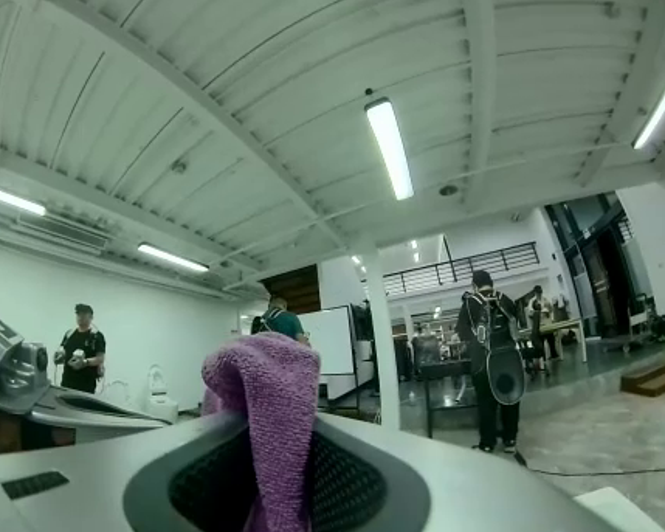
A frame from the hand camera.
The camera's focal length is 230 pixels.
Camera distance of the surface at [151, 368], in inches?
115.5
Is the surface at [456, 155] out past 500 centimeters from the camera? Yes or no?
No
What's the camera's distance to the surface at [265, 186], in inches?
96.5
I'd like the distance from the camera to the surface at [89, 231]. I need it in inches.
82.1
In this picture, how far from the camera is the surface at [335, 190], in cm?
271.2
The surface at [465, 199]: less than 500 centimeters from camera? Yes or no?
Yes
